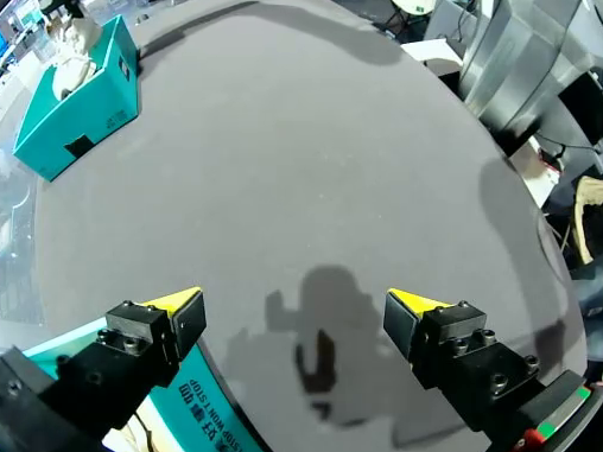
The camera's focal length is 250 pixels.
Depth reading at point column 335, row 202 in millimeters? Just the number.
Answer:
340
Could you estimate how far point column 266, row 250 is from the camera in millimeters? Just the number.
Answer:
322
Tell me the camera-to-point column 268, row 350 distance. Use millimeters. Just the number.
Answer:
284
